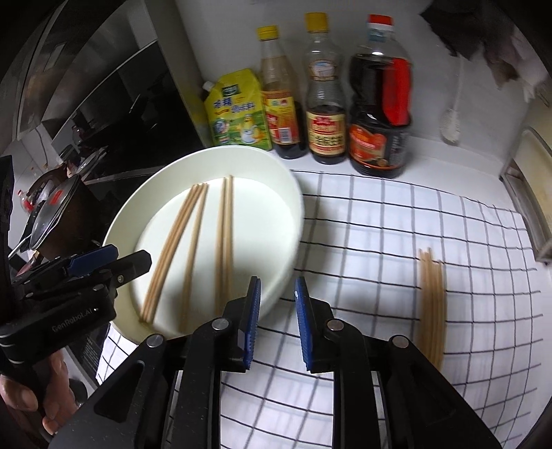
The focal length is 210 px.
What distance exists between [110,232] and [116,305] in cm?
11.7

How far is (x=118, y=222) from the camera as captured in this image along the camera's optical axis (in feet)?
0.865

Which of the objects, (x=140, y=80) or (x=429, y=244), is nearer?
(x=429, y=244)

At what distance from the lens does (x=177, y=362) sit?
0.208 feet

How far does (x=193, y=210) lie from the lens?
0.308m

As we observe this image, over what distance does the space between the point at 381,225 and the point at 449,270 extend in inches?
4.51

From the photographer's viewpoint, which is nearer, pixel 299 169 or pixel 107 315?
pixel 107 315

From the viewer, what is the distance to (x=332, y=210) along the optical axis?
0.942ft

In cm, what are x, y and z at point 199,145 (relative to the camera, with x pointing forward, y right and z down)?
(38.4, -15.9, -18.4)

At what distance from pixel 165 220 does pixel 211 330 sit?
11.57 inches

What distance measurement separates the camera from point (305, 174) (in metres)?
0.308

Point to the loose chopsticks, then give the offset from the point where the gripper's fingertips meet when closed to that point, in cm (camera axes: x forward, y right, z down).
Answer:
(431,303), offset (5.9, 17.7, 4.2)

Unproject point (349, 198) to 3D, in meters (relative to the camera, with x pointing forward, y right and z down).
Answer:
(0.284, 0.102, -0.052)

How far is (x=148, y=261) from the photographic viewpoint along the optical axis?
0.464 ft

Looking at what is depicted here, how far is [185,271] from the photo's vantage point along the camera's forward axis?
249 mm

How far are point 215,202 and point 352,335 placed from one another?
0.924ft

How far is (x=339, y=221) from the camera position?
0.276 meters

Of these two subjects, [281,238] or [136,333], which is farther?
[281,238]
